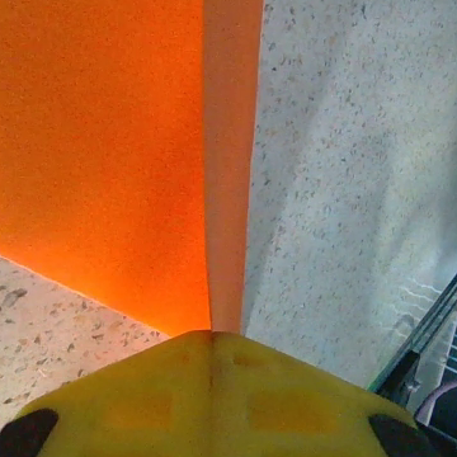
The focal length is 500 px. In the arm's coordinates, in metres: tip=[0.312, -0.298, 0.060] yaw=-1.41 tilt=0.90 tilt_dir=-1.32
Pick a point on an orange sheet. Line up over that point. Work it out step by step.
Orange sheet: pixel (84, 14)
Where the gripper would land: (57, 268)
Gap right in the image ≈ -0.005 m (measured parallel to the ground, though from here the point appears right of the landing spot)
Gap up in the image ≈ 0.062 m
Image right, in the arm's axes = (cos(yaw), sin(yaw)) = (cos(-1.41), sin(-1.41)) = (0.160, -0.987)
Image up, in the arm's axes = (-sin(yaw), cos(yaw)) = (0.987, 0.160)
Move = gap right × image right + gap up × image up = -0.005 × (0.160, -0.987) + 0.062 × (0.987, 0.160) = (0.060, 0.015) m
Target = tip + move = (0.312, -0.298) + (0.060, 0.015) = (0.372, -0.283) m
Length of the move = √(0.060² + 0.015²) = 0.062 m
Lined up already (within 0.02 m)? 0.062 ≥ 0.02, so no
